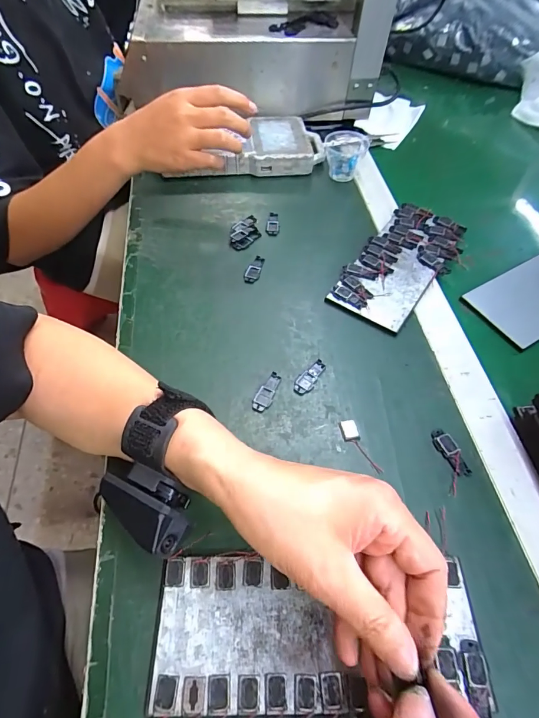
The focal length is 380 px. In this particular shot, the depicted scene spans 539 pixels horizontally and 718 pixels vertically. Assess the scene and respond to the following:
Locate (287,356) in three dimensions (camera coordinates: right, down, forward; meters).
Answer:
(0.017, -0.002, 0.360)

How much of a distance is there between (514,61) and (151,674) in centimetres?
97.0

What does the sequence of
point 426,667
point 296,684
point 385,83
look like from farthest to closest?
1. point 385,83
2. point 296,684
3. point 426,667

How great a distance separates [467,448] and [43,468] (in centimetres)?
105.4

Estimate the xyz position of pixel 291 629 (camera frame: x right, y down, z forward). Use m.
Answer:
(0.014, 0.172, 0.241)

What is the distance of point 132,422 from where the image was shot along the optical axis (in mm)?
239

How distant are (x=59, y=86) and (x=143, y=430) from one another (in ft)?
2.111

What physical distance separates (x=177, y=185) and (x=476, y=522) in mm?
498

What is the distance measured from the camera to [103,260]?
2.273 feet

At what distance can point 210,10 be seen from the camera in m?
0.517

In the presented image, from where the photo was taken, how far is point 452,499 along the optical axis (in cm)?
29.3

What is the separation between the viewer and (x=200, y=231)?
0.455m

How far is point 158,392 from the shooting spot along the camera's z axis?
0.250 meters

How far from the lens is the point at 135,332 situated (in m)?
0.375

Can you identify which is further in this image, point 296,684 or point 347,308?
point 347,308

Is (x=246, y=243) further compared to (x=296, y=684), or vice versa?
(x=246, y=243)

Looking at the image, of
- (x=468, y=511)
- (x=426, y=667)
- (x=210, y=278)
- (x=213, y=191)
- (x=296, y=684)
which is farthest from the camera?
(x=213, y=191)

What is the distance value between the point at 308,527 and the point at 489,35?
0.858 metres

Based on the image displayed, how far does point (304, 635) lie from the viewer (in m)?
0.240

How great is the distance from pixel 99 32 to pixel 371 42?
458 millimetres

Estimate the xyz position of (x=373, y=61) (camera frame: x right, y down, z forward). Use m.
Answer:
(0.141, -0.403, 0.513)

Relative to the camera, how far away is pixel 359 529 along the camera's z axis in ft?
0.622

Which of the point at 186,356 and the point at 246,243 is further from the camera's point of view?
the point at 246,243
